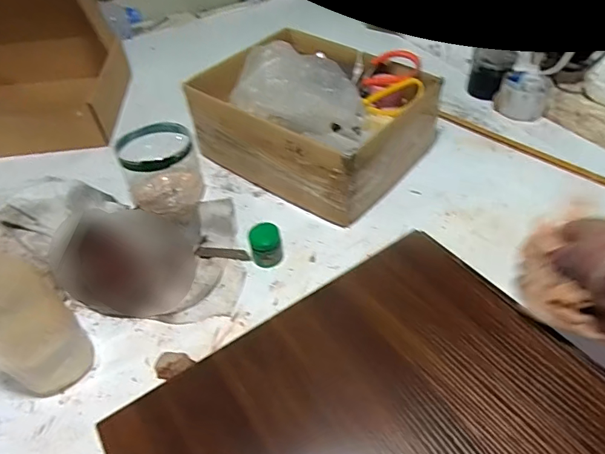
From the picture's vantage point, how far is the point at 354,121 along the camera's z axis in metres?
0.634

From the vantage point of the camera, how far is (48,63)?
3.318 feet

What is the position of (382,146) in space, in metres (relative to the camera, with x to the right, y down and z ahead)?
(0.105, -0.105, 0.579)

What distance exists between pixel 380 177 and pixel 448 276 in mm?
203

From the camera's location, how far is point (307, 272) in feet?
1.880

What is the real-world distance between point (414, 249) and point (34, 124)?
35.96 inches

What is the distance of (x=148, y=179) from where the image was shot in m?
0.682

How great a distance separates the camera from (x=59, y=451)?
450 mm

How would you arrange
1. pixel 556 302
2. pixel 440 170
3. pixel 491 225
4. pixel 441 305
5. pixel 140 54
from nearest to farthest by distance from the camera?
pixel 556 302, pixel 441 305, pixel 491 225, pixel 440 170, pixel 140 54

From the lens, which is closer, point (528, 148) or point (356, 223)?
point (356, 223)

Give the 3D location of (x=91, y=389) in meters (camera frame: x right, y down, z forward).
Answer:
(-0.222, 0.172, 0.490)

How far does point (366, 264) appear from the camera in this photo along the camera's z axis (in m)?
0.488

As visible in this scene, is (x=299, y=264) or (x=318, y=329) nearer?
(x=318, y=329)

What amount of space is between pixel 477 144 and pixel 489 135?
0.043m

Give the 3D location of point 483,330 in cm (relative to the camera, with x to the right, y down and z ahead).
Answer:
(17.3, 9.9, 41.6)

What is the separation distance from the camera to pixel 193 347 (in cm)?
51.1

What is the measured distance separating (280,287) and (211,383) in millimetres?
173

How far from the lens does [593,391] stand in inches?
14.57

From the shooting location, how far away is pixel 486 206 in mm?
629

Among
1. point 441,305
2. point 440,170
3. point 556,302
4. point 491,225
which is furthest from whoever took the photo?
point 440,170

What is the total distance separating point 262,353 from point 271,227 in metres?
0.185

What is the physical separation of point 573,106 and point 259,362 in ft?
2.565
